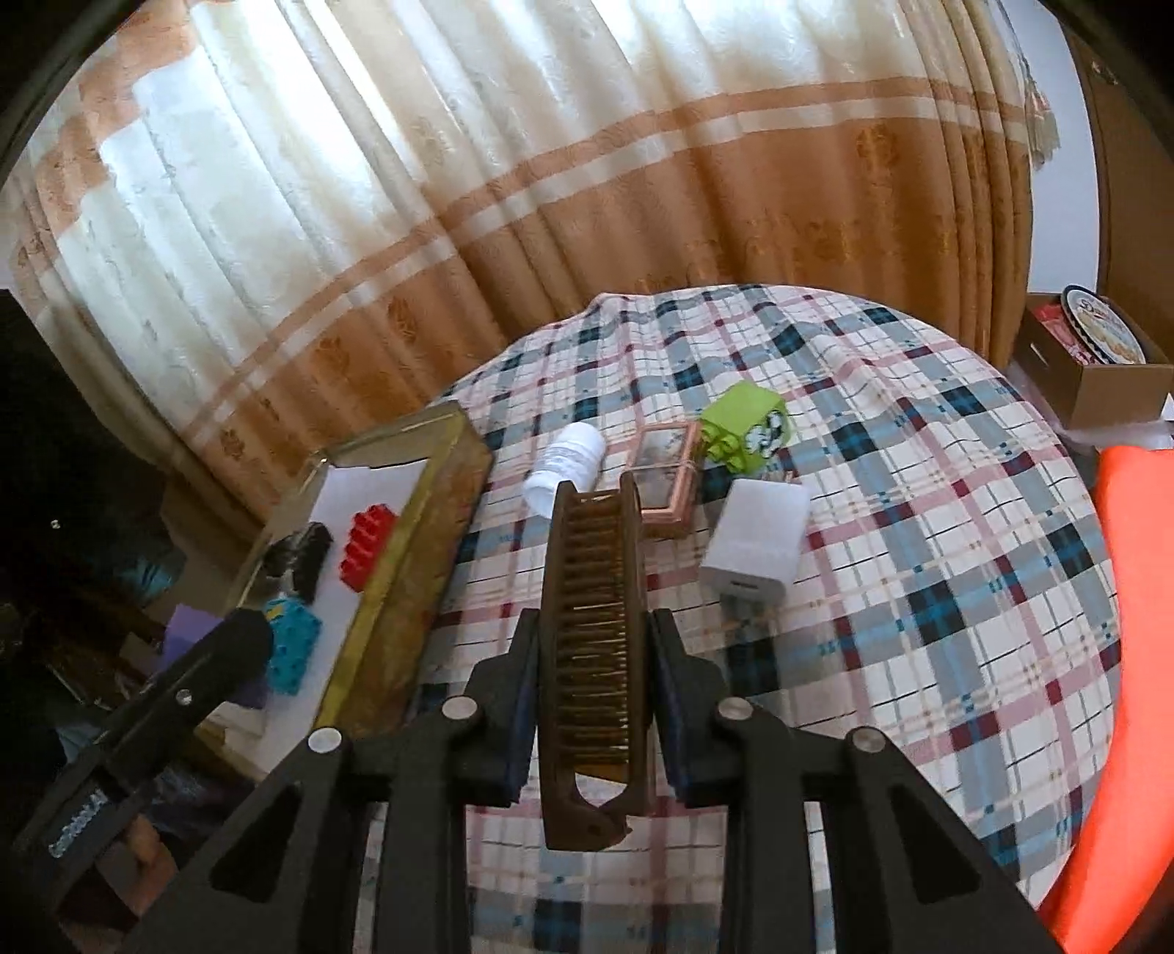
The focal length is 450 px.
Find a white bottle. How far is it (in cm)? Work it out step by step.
Location: (572, 459)
Edge pixels: (530, 509), (600, 433)
Size in the image = sqrt((600 - 530)^2 + (509 - 433)^2) = 103 px
Real size ≈ 6.2 cm
Distance from the camera = focal length * real size / size in the image = 450 * 6.2 / 103 = 27.1 cm
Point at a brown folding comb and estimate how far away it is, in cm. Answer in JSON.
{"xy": [593, 684], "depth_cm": 9.5}
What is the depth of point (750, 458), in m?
0.226
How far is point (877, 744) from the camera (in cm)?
6.1
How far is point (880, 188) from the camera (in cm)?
45.7
